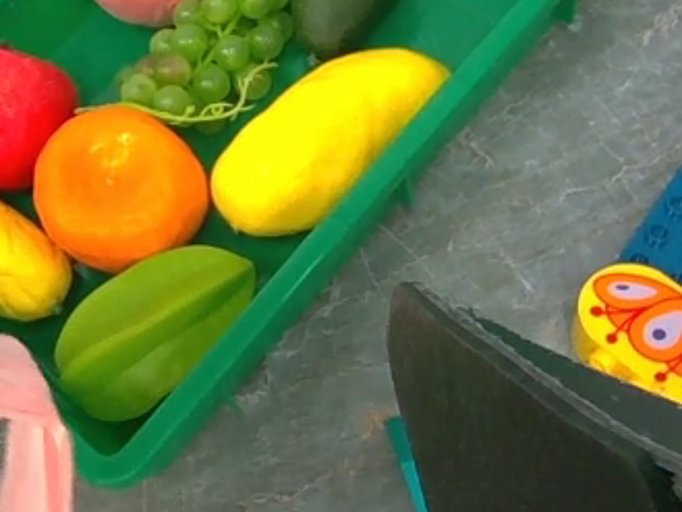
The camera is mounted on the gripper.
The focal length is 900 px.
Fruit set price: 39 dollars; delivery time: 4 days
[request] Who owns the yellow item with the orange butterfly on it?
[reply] I can't tell from the photo who owns it.
[request] Distance, the green starfruit at pixel (152, 326) to the point at (189, 137)?
[reply] 11.8 centimeters.
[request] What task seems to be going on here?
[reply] Picking up or sorting fruit
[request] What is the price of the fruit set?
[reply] 39 dollars
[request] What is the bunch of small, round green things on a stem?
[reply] Grapes
